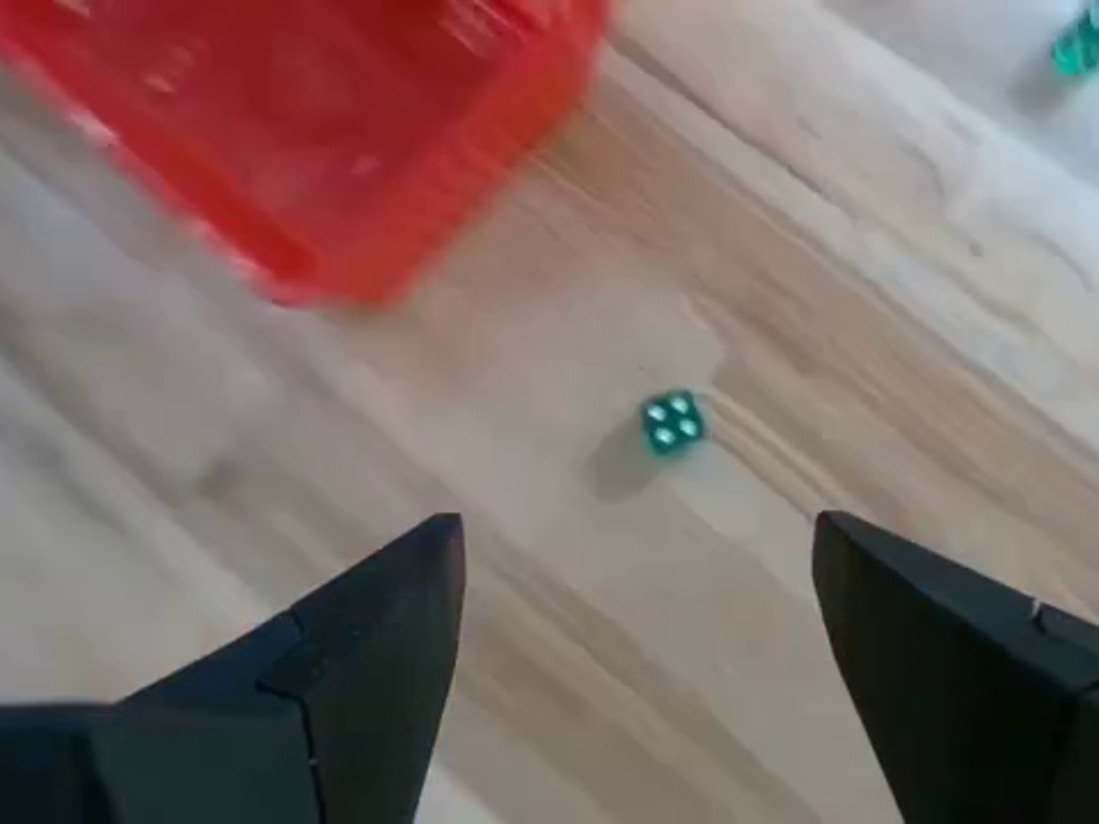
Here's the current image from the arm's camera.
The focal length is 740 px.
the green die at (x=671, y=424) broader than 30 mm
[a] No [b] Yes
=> [a] No
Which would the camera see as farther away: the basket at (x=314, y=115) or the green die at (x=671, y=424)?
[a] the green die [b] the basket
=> [b] the basket
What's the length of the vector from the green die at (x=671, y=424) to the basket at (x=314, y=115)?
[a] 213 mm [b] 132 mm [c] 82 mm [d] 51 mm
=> [b] 132 mm
